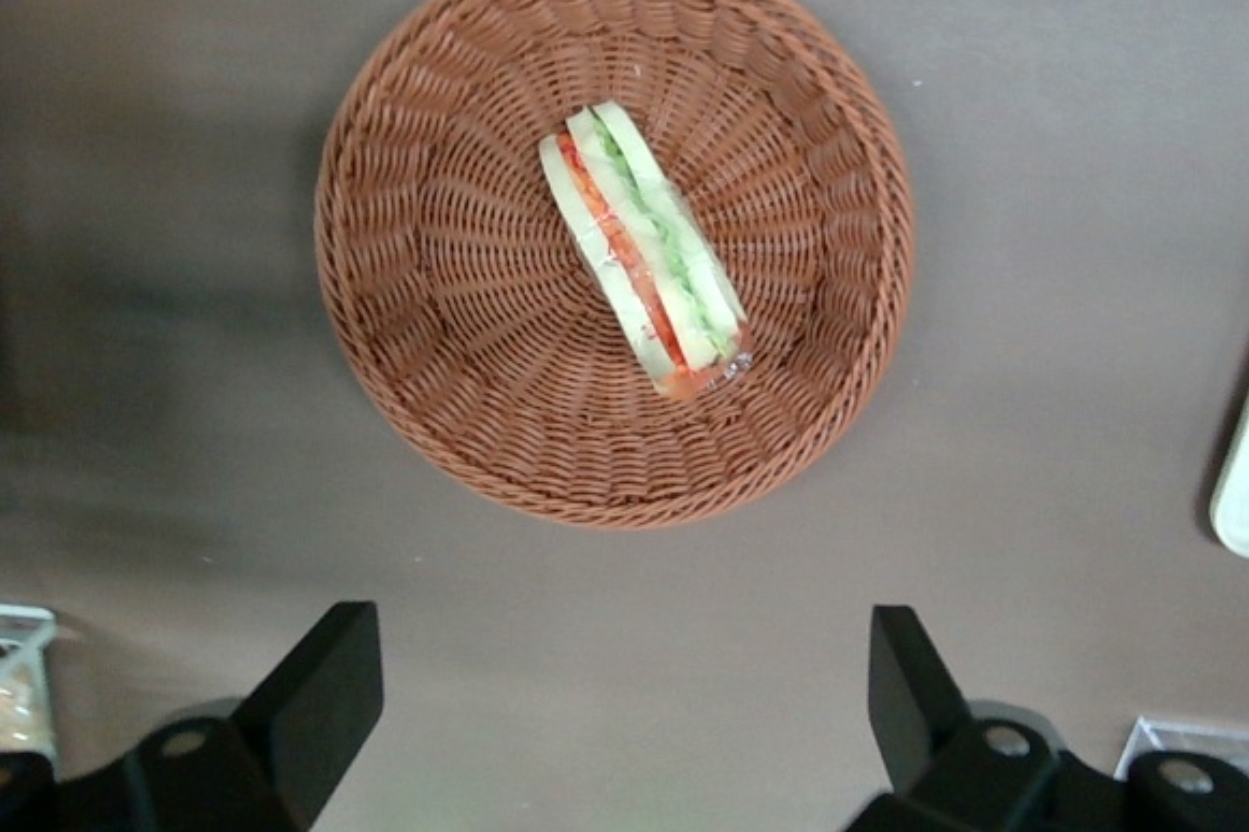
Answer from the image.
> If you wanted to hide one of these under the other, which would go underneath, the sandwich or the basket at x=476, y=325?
the sandwich
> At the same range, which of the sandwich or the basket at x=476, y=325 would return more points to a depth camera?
the basket
